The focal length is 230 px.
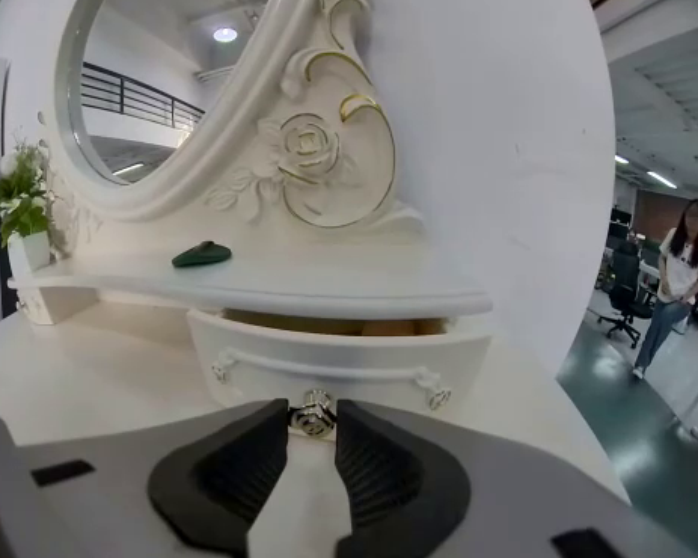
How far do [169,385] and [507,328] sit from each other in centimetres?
37.4

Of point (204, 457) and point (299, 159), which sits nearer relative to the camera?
point (204, 457)

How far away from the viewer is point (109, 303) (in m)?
0.27

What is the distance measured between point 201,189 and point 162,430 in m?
0.25

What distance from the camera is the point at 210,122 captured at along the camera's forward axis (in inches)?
7.39

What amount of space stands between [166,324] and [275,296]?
0.23 meters

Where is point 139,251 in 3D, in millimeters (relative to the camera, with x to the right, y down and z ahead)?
(-306, -47, 253)

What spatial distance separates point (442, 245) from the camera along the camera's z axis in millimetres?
256

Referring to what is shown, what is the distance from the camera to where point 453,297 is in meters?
0.12

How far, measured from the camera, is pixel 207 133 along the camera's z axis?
19.2cm

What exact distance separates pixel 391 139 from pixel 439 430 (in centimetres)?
22.8

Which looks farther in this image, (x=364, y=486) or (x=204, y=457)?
(x=364, y=486)

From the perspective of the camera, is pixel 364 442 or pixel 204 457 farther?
pixel 364 442

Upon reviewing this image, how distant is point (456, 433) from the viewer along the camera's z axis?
0.07m

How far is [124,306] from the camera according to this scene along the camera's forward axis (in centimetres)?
26.4

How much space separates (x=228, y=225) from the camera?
0.786ft

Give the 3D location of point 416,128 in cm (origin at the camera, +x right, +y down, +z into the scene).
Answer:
(7.4, -15.5, 21.5)
